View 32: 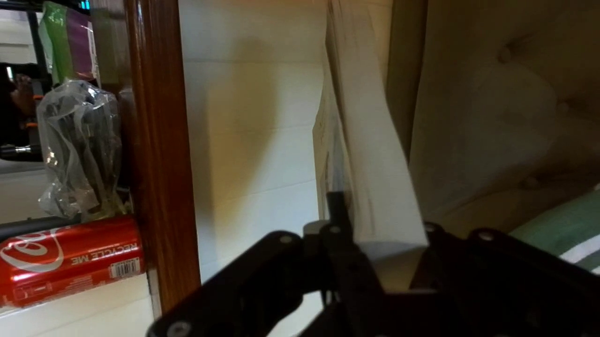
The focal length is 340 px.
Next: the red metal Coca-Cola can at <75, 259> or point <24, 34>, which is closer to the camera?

The red metal Coca-Cola can at <75, 259> is the nearer one.

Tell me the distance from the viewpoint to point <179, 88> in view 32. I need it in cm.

Estimated at 30.1 cm.

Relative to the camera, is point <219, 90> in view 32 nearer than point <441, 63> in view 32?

Yep.

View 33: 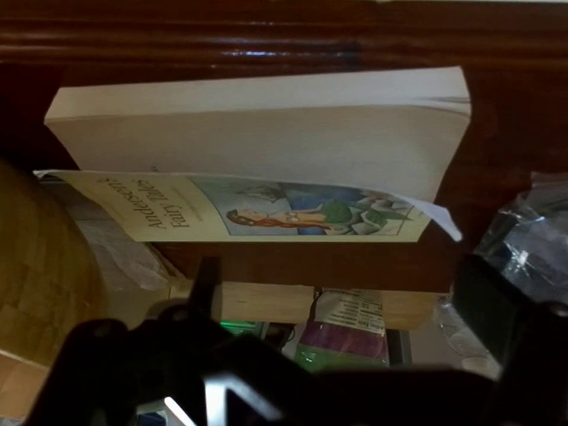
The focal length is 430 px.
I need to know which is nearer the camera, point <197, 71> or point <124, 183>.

Point <197, 71> is in front.

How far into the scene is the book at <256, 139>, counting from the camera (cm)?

It's 21.2 cm away.

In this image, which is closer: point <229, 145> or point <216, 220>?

Point <229, 145> is closer.

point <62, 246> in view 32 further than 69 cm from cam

Nope.

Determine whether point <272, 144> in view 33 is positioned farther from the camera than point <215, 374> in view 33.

Yep.

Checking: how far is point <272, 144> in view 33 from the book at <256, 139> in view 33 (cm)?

That's roughly 0.8 cm.

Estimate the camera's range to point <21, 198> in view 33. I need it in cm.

Approximately 20.2 cm.

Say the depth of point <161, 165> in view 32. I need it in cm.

31.1 cm.

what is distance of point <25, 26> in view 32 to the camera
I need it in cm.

I'd estimate 235.9 cm.

